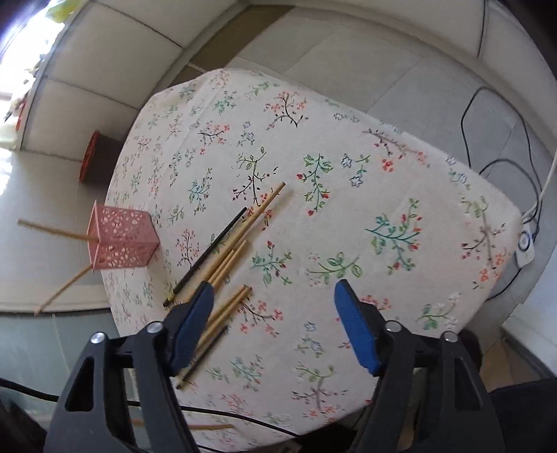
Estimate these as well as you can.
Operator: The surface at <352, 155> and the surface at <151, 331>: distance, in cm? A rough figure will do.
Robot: The estimated distance from the surface at <151, 331> to the surface at <352, 155> is 18 cm.
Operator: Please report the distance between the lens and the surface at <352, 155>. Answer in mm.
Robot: The distance from the camera to the surface at <352, 155> is 162 mm.
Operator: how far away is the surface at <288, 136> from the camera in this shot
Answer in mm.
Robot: The z-distance from the camera to the surface at <288, 136> is 194 mm.
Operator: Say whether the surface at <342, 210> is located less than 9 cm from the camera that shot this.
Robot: no
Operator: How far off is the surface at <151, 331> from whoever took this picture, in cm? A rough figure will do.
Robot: The surface at <151, 331> lies at roughly 7 cm from the camera.
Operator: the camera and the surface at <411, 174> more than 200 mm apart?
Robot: no
